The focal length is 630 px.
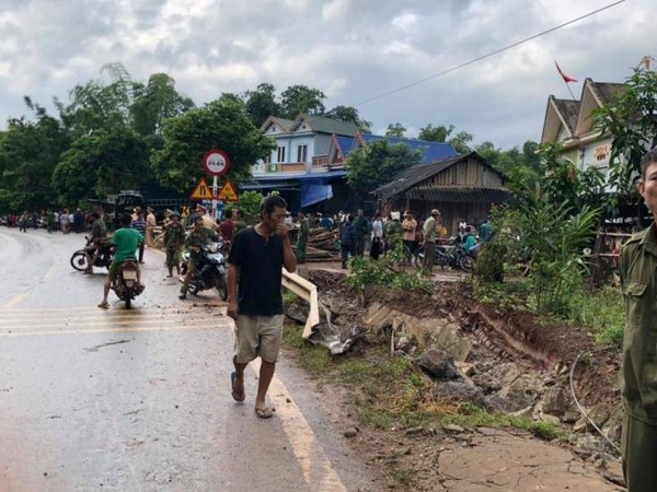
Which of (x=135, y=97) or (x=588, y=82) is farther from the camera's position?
(x=135, y=97)

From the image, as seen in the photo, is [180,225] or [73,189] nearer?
[180,225]

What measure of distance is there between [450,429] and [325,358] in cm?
263

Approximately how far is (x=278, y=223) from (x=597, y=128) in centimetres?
655

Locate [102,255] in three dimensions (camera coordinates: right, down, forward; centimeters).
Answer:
(-589, 24, 1614)

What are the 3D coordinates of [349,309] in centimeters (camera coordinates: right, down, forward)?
(37, 113, 1110)

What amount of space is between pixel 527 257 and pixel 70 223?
39006 millimetres

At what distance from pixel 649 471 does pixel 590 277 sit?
31.8 feet

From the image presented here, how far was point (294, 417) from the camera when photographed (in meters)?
5.29

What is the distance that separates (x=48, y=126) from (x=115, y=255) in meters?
49.8

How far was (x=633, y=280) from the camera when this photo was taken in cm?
268

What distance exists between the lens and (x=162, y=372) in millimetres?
6593

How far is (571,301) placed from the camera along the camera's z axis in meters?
8.56

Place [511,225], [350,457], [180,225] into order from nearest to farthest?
[350,457], [511,225], [180,225]

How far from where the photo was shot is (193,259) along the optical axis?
40.2 ft

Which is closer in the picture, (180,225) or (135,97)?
(180,225)

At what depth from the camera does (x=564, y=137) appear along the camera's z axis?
2883cm

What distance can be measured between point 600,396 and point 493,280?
5069mm

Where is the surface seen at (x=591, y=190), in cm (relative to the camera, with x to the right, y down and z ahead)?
(432, -91, 1044)

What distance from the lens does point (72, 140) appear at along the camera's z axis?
55236mm

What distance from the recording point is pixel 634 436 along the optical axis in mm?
2600

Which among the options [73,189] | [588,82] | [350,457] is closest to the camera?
[350,457]

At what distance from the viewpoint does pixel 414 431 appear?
4.92m
